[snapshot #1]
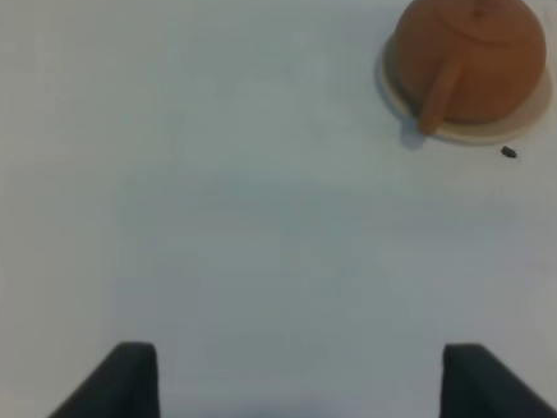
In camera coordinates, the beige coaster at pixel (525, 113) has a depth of 0.47 m.
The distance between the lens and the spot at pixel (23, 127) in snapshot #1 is 0.44 m.
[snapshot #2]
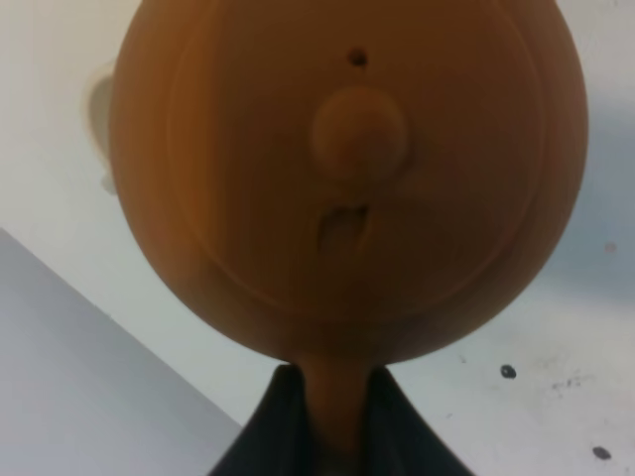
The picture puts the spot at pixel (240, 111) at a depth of 0.09 m.
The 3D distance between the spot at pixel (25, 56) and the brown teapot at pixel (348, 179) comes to 0.25 m.
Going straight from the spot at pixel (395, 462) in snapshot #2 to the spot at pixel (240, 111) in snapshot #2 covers 0.05 m.
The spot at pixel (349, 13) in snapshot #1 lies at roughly 0.52 m from the camera.
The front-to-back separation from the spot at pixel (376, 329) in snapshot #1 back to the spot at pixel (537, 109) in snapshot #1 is 0.09 m.
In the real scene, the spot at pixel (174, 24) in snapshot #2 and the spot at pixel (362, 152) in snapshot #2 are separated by 0.03 m, point to point.
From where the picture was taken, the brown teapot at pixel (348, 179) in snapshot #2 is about 0.09 m away.
